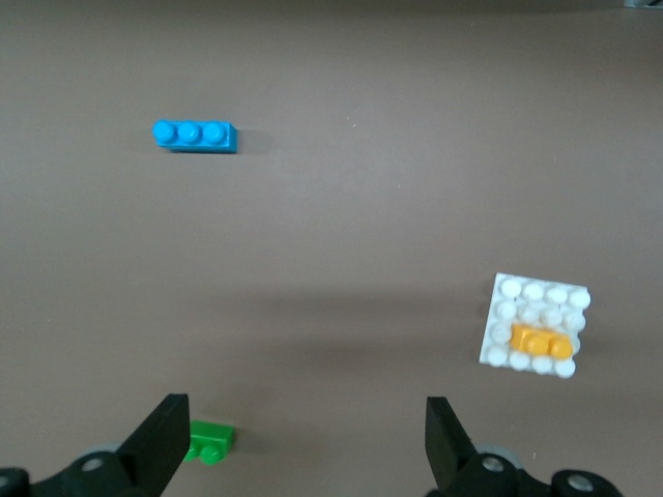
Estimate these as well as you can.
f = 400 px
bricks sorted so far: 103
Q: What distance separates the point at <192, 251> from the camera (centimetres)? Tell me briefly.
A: It's roughly 55.8 cm from the lens.
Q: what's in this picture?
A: a few colorful toy building bricks are spread out on a plain grayish-brown surface, with two black gripper fingers at the bottom edge.
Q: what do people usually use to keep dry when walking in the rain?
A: an umbrella or a raincoat
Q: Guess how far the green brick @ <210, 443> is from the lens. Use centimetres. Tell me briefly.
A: 53.8 cm, roughly.
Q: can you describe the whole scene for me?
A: it's a view down onto a plain grayish-brown surface with some plastic building bricks on it. there's a blue brick toward the upper left, a white studded piece with an orange-yellow brick on it at the right, and a green brick partly hidden by the left gripper finger. two black gripper fingers reach in from the bottom corners.
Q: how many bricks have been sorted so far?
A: 103 bricks
